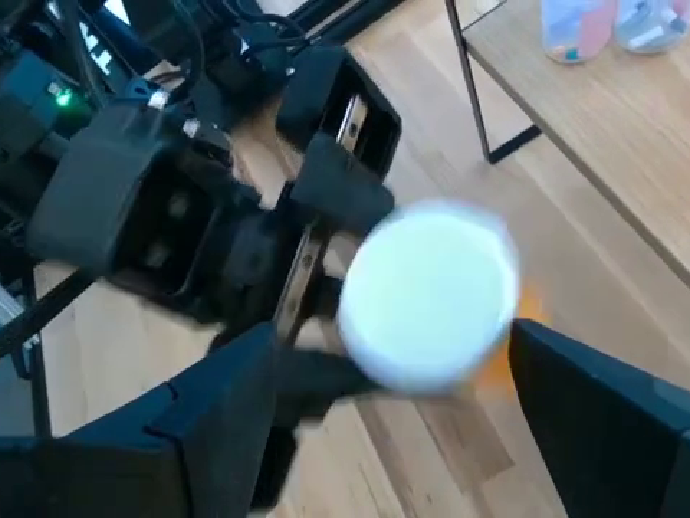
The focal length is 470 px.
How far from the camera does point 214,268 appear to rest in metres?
0.167

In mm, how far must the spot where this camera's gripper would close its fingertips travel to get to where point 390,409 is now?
275

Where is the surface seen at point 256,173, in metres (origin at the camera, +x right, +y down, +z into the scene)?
(-0.095, -0.092, 0.506)

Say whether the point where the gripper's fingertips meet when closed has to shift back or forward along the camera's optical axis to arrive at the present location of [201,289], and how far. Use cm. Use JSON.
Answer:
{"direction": "forward", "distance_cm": 6.0}

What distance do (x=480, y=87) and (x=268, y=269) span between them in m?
0.346

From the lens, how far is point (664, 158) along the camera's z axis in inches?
8.34

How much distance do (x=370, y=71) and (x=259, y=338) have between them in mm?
455

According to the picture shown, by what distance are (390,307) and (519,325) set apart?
30mm

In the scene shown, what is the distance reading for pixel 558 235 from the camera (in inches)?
14.19

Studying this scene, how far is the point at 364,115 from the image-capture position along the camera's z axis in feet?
0.650

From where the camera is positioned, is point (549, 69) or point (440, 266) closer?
point (440, 266)

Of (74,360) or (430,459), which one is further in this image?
(74,360)

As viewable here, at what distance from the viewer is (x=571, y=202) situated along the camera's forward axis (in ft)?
1.199

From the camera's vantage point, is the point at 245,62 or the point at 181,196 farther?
the point at 245,62

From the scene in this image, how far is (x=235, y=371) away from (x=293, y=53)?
0.501 m

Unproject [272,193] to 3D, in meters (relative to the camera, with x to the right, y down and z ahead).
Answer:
(-0.075, -0.068, 0.488)

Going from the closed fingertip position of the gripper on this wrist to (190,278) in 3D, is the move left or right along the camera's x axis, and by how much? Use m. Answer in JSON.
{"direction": "left", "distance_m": 0.067}

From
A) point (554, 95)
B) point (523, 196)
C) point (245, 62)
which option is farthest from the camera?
point (245, 62)

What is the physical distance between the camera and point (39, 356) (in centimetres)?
53.5

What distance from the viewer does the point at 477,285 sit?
0.108 meters

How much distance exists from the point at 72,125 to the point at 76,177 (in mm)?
61

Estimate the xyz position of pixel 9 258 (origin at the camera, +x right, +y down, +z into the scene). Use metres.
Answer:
(-0.403, -0.001, 0.564)

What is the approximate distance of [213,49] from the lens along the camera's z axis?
1.557 feet

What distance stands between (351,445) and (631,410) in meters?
0.330

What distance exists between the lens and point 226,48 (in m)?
0.475

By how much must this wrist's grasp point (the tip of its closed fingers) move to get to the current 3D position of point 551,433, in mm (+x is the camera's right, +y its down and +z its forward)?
(26, 14, -23)

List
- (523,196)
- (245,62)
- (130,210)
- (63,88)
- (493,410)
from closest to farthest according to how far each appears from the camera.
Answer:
(130,210), (63,88), (493,410), (523,196), (245,62)
